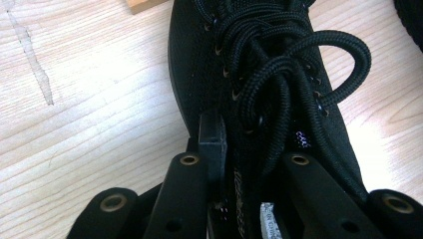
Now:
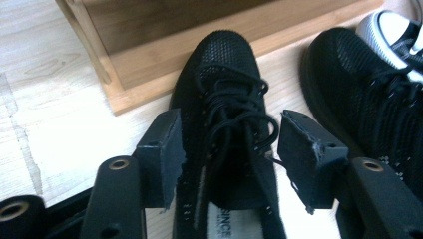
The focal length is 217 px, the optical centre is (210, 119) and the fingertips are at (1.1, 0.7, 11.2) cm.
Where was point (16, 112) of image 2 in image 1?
[13, 6]
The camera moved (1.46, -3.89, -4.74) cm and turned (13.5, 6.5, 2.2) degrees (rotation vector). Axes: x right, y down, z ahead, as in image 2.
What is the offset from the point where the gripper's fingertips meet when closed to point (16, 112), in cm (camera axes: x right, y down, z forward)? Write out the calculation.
In image 1: (13, 6)
Lens distortion: small
Without the rotation = (13, 6) rotated by (-13.5, -6.5, -2.2) degrees = (-19, 64)
Shift in y = 64 - 112 = -48 px
Pixels from centre = 64 - 119 = -55 px
Depth = (focal length * move down - pixels from centre * move ahead) / shift = (217 * (-3.89) - (-55) * (-4.74)) / (-48) = (-844.13 - 260.7) / (-48) = -1104.83 / (-48) = 23.0 cm
Right of the camera ~ -20.8 cm
Down from the camera ~ -0.8 cm
Offset = (right, down, depth) - fingertips = (-20.8, -0.8, 23.0) - (1.1, 0.7, 11.2) = (-21.9, -1.5, 11.8) cm
If I closed now, would that point be between the fingertips? no
